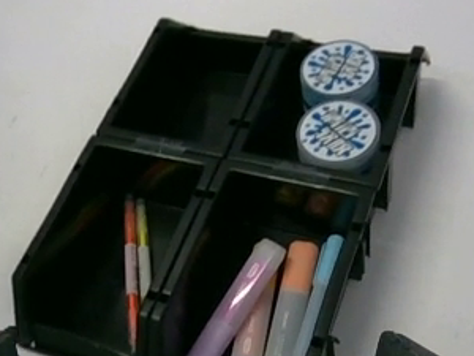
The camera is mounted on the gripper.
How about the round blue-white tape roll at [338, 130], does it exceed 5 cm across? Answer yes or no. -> yes
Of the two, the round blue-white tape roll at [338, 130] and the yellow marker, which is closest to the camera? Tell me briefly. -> The round blue-white tape roll.
